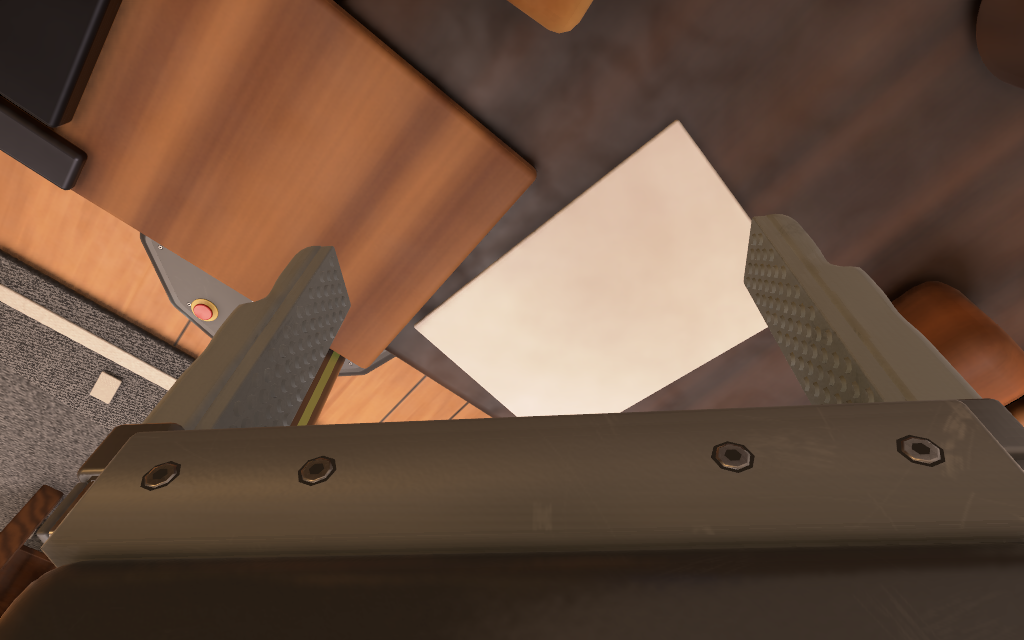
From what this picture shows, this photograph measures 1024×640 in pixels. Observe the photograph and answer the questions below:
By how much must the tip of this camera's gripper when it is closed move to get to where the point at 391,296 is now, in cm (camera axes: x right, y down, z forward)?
(-7.3, 0.3, 16.1)

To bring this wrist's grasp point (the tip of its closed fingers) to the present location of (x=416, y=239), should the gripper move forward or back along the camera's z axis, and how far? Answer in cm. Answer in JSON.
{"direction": "forward", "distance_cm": 14.2}

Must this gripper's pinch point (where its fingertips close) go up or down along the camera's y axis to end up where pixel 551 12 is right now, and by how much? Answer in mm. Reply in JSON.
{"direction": "up", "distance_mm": 88}

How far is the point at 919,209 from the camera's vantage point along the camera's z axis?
0.294m

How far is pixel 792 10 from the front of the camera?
248mm

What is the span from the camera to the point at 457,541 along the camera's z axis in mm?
64

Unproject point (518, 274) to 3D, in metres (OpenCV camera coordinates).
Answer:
(0.004, -0.025, 0.321)

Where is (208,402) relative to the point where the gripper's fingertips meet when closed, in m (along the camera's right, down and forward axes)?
(-0.063, 0.031, -0.055)

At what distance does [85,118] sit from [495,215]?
0.197 m

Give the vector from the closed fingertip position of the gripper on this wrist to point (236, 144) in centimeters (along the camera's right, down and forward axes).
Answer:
(-13.8, -6.8, 11.8)

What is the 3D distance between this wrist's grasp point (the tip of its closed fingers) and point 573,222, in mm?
146

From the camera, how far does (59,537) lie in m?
0.069

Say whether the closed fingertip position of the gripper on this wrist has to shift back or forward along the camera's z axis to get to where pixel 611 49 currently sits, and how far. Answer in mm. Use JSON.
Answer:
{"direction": "forward", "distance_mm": 97}

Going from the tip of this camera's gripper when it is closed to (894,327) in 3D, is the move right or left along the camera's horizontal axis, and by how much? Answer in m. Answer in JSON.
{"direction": "right", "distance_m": 0.062}

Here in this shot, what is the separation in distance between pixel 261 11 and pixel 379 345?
17.5 cm

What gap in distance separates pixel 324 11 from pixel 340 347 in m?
0.176

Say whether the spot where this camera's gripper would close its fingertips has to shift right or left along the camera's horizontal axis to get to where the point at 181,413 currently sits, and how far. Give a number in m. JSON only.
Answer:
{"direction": "left", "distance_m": 0.066}

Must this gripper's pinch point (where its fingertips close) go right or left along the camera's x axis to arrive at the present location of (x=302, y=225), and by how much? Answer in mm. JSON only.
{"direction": "left", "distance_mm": 114}

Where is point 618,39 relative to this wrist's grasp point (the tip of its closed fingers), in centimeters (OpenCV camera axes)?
(3.9, -10.6, 9.5)

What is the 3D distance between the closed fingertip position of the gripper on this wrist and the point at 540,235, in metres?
0.148
